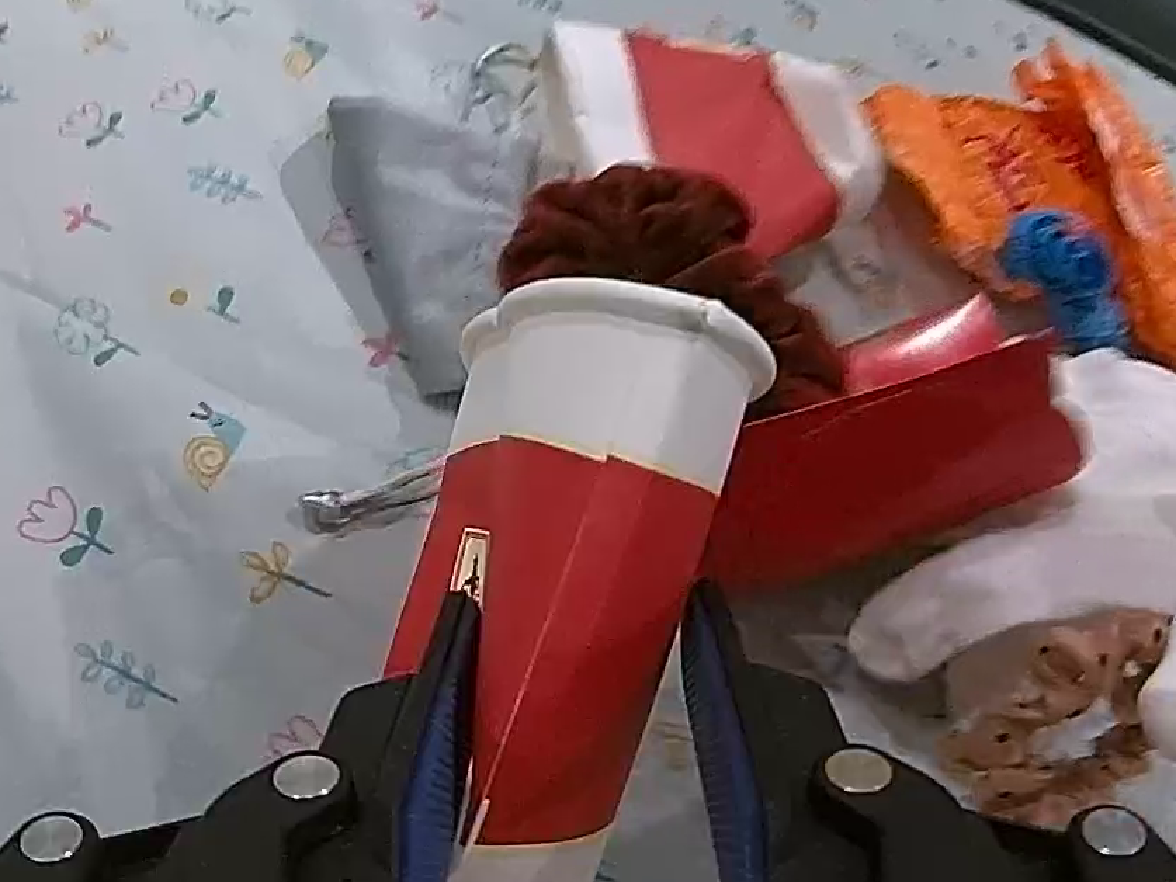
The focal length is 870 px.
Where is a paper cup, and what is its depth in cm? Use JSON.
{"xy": [602, 409], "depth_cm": 10.1}
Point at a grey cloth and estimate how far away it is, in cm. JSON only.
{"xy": [437, 194], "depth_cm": 21.7}
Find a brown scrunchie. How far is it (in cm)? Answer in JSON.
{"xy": [656, 225], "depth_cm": 18.8}
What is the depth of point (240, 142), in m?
0.24
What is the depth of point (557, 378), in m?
0.10
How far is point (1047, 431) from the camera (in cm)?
16.7
